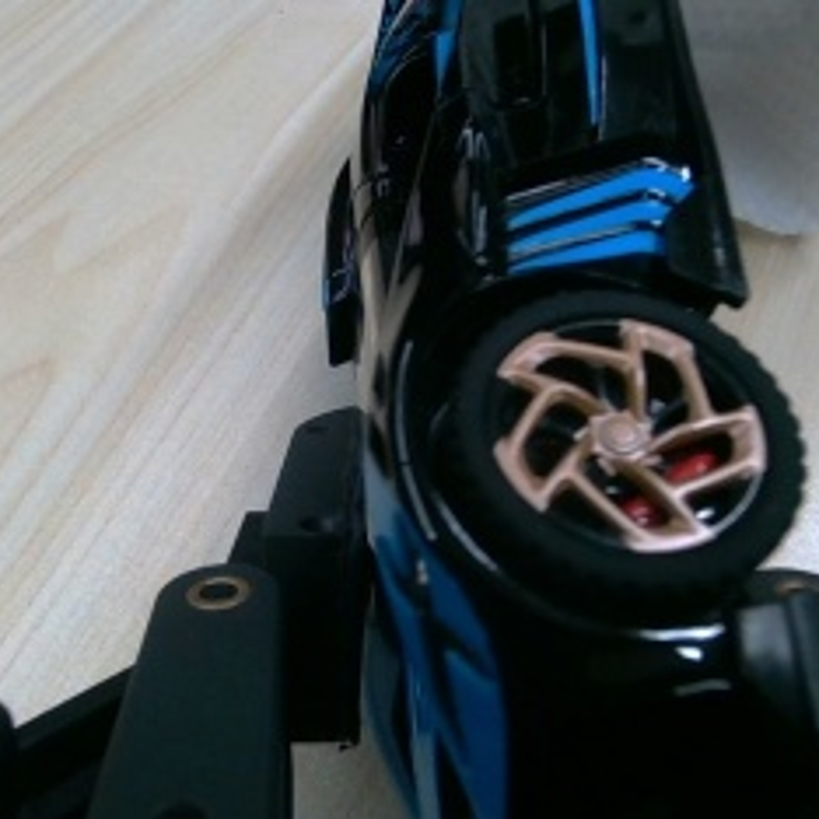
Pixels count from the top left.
Is the wheel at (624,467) too big across to fit between gripper fingers set to 1.9 centimetres? Yes.
Tell me the move, in the camera's own directions (left/right, up/down, forward/back), that brings the toy car at (582,442) to where the wheel at (624,467) is. Right: 0.3 centimetres; down: 0.2 centimetres; back: 0.1 centimetres.
